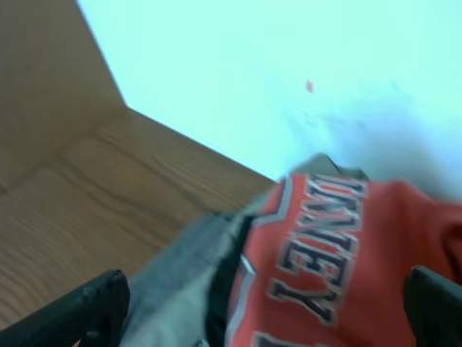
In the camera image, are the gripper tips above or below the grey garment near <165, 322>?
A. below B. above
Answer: B
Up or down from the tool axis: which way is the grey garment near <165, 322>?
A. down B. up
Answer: A
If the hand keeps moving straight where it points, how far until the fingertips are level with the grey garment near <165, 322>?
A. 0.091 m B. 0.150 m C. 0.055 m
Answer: A
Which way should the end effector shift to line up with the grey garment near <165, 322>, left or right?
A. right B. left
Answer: B
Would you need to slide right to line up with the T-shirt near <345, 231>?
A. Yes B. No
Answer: A
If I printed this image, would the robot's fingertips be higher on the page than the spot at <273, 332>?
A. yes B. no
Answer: A
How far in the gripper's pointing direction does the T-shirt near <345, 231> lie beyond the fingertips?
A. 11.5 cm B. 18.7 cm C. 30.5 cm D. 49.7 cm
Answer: A
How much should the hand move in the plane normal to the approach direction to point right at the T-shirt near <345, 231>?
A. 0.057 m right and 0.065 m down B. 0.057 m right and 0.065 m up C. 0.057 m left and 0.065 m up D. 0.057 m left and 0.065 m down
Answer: A
